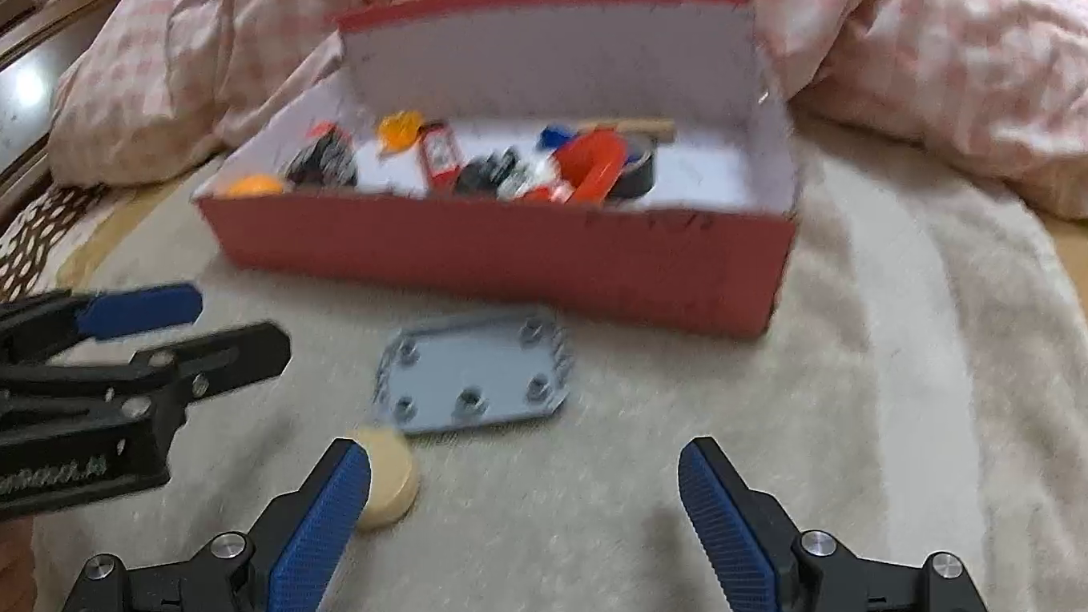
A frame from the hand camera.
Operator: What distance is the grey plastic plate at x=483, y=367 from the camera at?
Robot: 166 mm
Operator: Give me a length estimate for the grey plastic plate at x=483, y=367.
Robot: 67 mm
